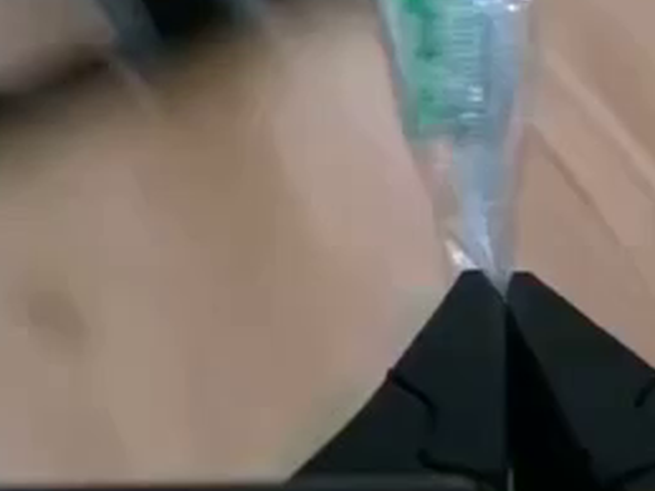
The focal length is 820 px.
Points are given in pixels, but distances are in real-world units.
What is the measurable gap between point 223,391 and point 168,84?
0.829 ft

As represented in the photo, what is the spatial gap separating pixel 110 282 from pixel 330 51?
20.9 cm

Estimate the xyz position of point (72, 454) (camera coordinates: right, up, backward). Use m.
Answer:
(-0.127, -0.104, -0.446)

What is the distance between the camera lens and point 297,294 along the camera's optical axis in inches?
18.02

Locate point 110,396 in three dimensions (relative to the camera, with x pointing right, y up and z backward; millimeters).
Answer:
(-113, -78, -460)

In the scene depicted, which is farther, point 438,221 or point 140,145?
point 140,145

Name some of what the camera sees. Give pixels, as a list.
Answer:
- clear wrapper [446, 21]

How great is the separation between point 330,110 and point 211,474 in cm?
23.6

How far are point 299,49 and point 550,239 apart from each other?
0.243 m

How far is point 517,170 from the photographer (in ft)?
1.496

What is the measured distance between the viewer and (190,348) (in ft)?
1.508

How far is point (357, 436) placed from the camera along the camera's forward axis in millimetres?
66

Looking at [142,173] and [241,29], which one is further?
[241,29]

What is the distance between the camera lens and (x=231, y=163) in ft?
1.745

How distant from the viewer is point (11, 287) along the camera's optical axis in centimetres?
52.9

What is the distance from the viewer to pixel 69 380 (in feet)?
1.555

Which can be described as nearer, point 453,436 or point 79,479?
point 453,436

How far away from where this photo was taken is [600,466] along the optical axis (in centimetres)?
6.3
